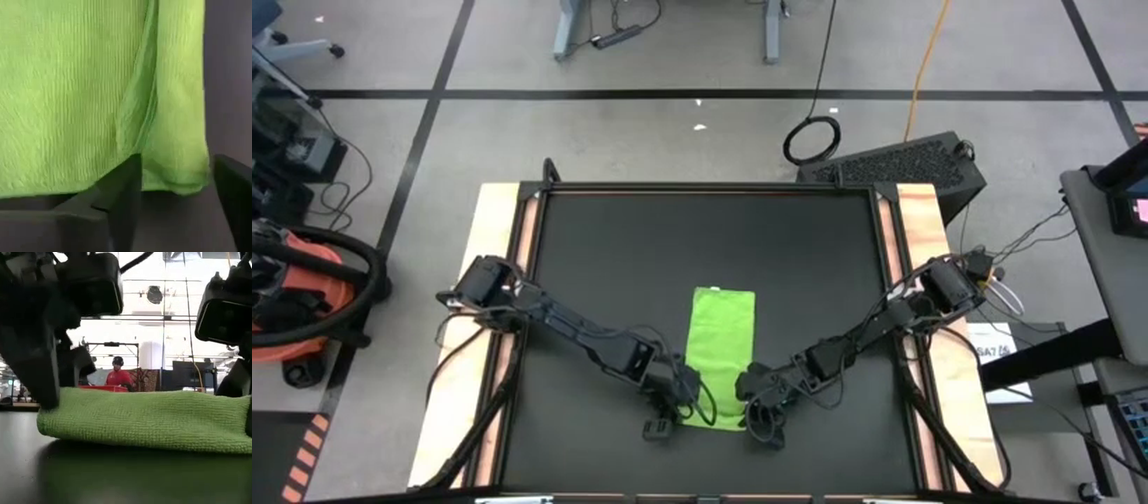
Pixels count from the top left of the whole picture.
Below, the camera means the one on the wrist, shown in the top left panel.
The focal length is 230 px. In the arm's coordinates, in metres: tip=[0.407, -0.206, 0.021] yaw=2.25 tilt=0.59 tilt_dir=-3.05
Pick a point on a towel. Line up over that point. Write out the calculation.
Towel: at (36, 98)
Where the gripper would land: (178, 168)
Offset right in the image ≈ -0.065 m
Offset up in the image ≈ 0.034 m
Image right, in the arm's axes = (cos(yaw), sin(yaw)) = (cos(2.25), sin(2.25)) = (-0.628, 0.778)
Image up, in the arm's axes = (-sin(yaw), cos(yaw)) = (-0.778, -0.628)
Move = offset right * image right + offset up * image up = -0.065 * (-0.628, 0.778) + 0.034 * (-0.778, -0.628) = (0.014, -0.072) m
Target = tip + move = (0.407, -0.206) + (0.014, -0.072) = (0.421, -0.278) m
Length of the move = sqrt(0.014^2 + (-0.072)^2) = 0.073 m
Lined up to begin with (within 0.02 m)? 0.073 >= 0.02, so no
